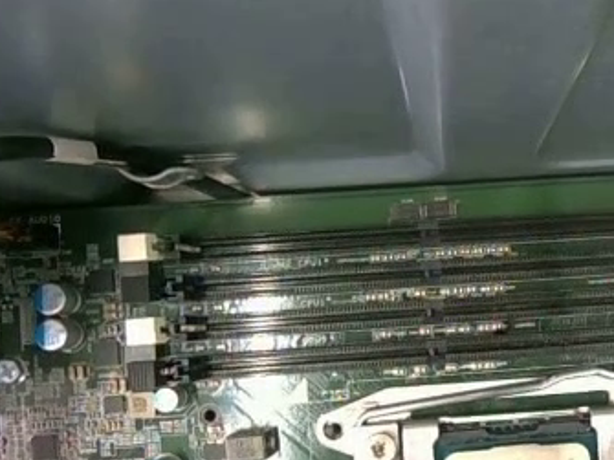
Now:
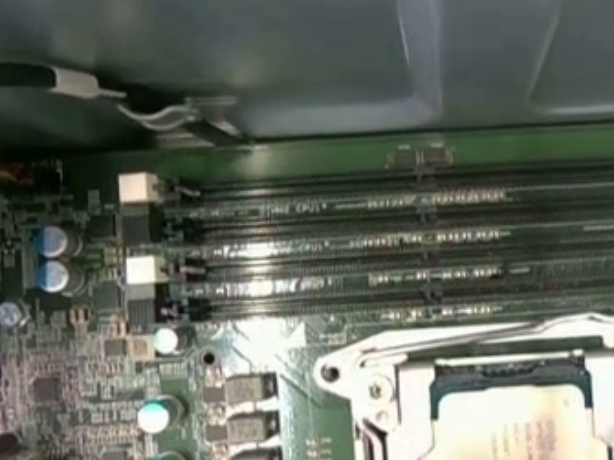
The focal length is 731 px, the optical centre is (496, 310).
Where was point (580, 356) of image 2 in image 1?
[585, 413]
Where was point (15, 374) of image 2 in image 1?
[13, 432]
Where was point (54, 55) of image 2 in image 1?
[51, 125]
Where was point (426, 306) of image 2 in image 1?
[429, 363]
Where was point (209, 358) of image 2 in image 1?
[210, 415]
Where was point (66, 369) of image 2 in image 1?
[65, 426]
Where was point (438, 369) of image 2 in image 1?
[442, 426]
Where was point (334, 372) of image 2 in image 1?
[337, 429]
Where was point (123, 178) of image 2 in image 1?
[122, 239]
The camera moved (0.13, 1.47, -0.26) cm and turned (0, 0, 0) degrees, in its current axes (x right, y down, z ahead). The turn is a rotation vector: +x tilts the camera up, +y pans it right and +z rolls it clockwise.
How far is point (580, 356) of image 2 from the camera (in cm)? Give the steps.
Same point in image 1: (585, 413)
Lens distortion: small
Without the rotation = (585, 413) rotated by (0, 0, 0) degrees = (585, 413)
Parallax in y = 413 - 356 = 57 px
Pixels from centre = 413 - 310 = 103 px
Depth = (focal length * move down - pixels from centre * move ahead) / parallax = (731 * 1.47 - 103 * (-0.26)) / 57 = (1074.57 - (-26.78)) / 57 = 1101.35 / 57 = 19.3 cm
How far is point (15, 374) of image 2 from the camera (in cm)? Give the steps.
Same point in image 1: (13, 432)
Lens distortion: too large to triangulate
Depth by eye: about 19.0 cm
